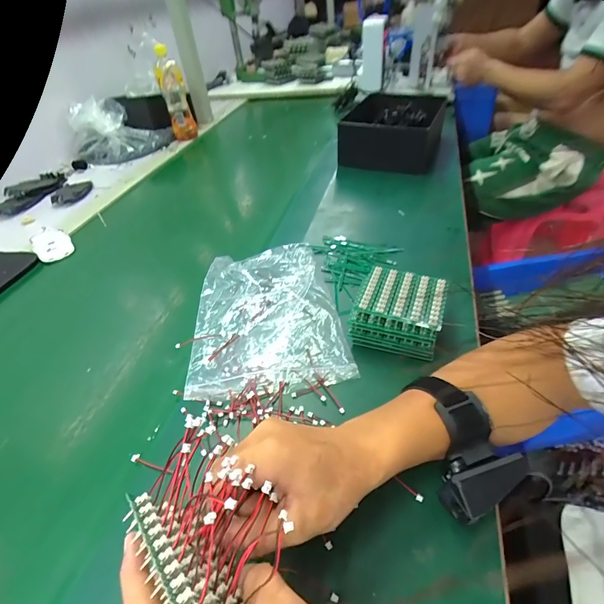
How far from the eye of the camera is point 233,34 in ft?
4.575

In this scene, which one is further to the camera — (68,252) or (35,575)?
(68,252)

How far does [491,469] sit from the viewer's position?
264 millimetres

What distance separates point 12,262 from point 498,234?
1.388 meters

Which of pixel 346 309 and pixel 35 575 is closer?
pixel 35 575

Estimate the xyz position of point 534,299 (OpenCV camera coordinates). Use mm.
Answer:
(571, -5, 874)

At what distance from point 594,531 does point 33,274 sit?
853 millimetres

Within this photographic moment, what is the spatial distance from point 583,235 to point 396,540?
1445 mm

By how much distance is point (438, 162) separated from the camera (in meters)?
0.945

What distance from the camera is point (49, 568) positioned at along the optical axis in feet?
0.938

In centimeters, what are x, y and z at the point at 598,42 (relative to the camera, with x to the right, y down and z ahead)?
(87.5, -76.5, 105.1)

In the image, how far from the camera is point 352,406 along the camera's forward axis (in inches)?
13.71

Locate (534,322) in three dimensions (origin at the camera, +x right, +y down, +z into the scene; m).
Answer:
(0.551, 0.049, 0.845)

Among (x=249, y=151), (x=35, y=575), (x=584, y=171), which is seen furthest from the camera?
(x=249, y=151)

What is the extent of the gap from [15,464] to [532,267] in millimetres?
1033

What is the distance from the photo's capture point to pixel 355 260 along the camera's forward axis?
520 mm

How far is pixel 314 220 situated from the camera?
24.22 inches

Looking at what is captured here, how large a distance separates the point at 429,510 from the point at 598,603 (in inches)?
8.91

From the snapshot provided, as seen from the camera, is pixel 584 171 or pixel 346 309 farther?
pixel 584 171

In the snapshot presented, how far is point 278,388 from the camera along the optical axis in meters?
0.366

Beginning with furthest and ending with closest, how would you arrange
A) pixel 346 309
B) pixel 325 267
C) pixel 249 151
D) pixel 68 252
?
pixel 249 151
pixel 68 252
pixel 325 267
pixel 346 309

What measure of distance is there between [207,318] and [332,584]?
11.70 inches

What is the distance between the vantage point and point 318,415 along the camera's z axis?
0.342 m
